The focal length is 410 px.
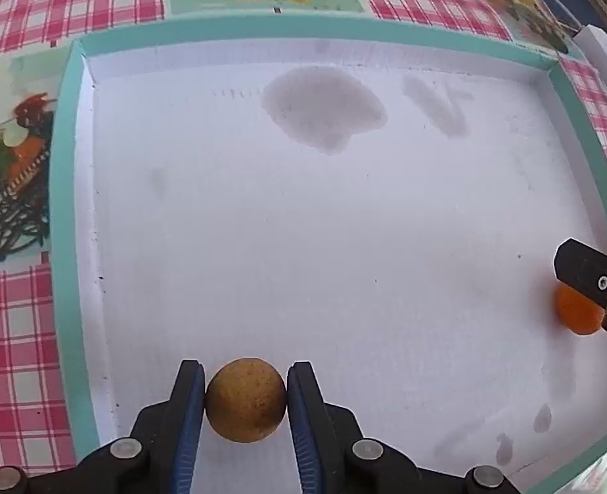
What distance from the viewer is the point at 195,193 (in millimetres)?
158

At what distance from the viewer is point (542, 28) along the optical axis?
281 millimetres

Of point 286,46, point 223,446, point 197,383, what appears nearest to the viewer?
point 197,383

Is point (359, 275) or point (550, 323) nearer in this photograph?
point (359, 275)

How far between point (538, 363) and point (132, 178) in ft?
0.697

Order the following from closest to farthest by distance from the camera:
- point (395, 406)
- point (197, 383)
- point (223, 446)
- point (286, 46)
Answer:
point (197, 383) → point (223, 446) → point (395, 406) → point (286, 46)

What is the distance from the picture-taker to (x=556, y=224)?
0.678 ft

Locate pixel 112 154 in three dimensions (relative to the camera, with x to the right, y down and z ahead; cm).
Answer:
(-7.9, -4.0, 15.4)

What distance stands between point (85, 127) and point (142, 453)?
13.8 centimetres

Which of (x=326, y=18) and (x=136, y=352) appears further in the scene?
(x=326, y=18)

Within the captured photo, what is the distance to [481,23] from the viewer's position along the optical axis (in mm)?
246

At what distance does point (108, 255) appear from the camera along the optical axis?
14.2cm

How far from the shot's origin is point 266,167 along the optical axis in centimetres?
16.9

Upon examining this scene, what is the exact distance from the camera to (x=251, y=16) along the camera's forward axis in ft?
0.522

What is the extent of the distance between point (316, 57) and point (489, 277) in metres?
0.137

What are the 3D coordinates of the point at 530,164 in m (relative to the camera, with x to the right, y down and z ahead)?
(0.139, -0.050, 0.214)

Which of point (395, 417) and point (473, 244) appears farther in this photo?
point (473, 244)

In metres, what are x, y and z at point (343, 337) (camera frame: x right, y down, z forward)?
(0.016, 0.035, 0.155)

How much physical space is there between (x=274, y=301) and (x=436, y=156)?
112 millimetres

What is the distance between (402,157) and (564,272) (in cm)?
9.3

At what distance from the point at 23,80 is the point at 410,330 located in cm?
22.0

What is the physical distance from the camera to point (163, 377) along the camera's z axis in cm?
13.4

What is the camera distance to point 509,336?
17.6cm
